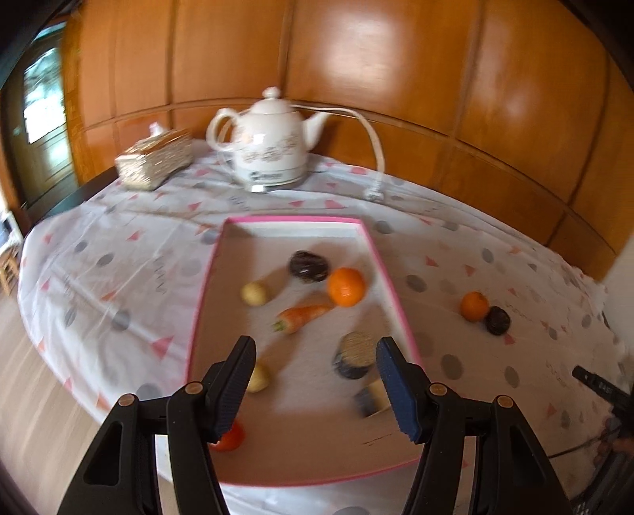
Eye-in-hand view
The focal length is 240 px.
Give me the depth of the carrot seen at (303,317). A rough figure will do. -> About 22 centimeters
i need the depth for the dark fruit seen at (308,266)
A rough figure will do. -> About 25 centimeters
The tomato seen at (228,438) is how far from the camera? A rough figure will do. -> About 13 centimeters
Can you tell how far the tissue box seen at (154,164) is from the camera? A rough figure will do. -> About 40 centimeters
How far is the small blurred block seen at (370,397) from the tissue box seen at (154,164)? A rough figure will do. -> About 56 centimeters
please estimate depth for the kettle seen at (270,150)
A rough figure will do. -> About 37 centimeters
How much distance separates the camera from the tray seen at (394,301)? A rough figure will do. -> About 23 centimeters
